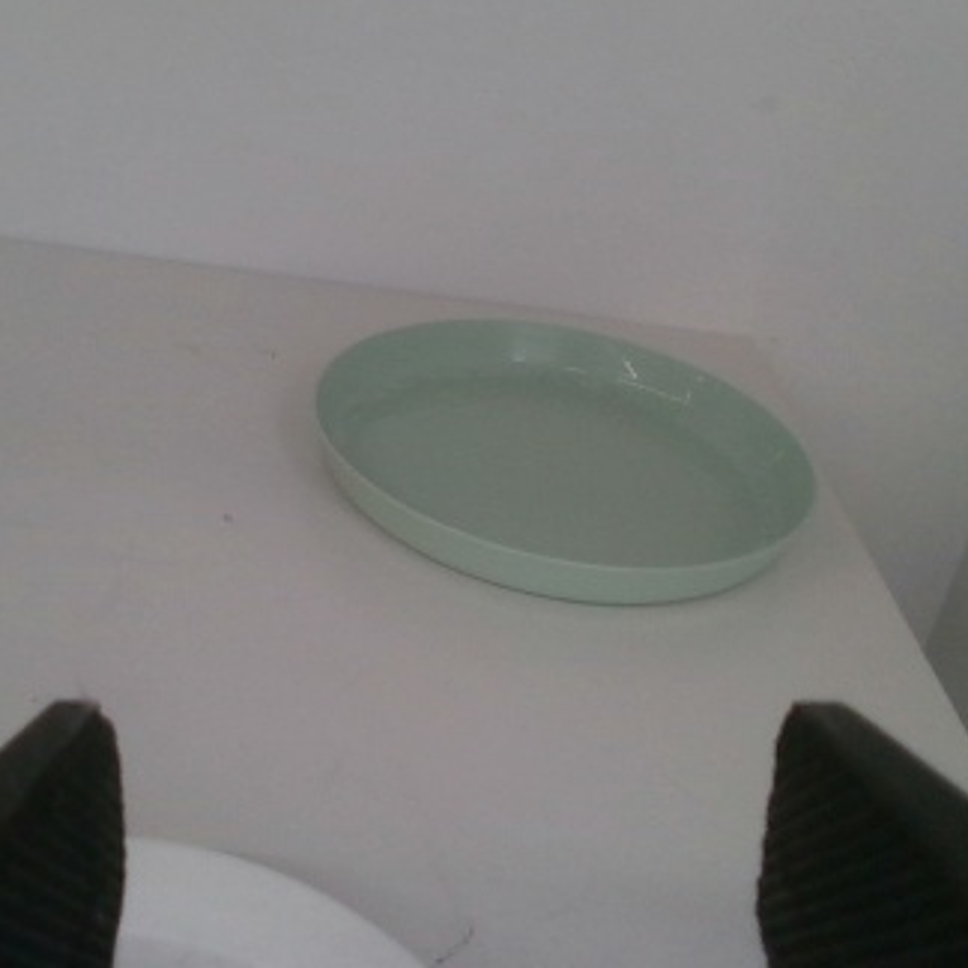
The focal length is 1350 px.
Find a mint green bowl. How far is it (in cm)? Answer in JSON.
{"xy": [566, 455], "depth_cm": 53.1}
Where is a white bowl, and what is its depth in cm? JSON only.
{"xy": [210, 906], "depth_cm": 29.7}
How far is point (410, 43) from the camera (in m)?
0.600
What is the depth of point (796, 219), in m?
0.641
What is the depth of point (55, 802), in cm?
9.6
